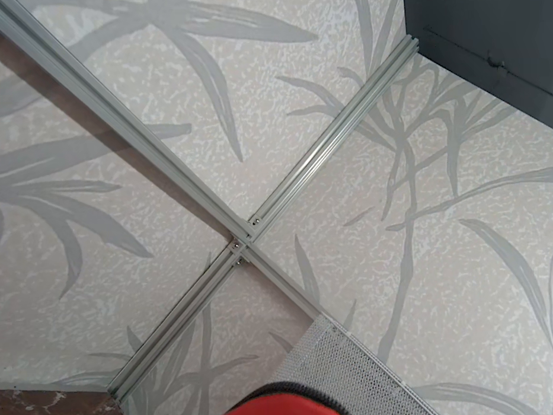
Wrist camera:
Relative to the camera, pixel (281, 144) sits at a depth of 0.837 metres.
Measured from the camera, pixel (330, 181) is 0.888 metres away.
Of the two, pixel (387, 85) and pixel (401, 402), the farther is pixel (387, 85).
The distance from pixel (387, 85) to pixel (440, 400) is 0.652 metres.
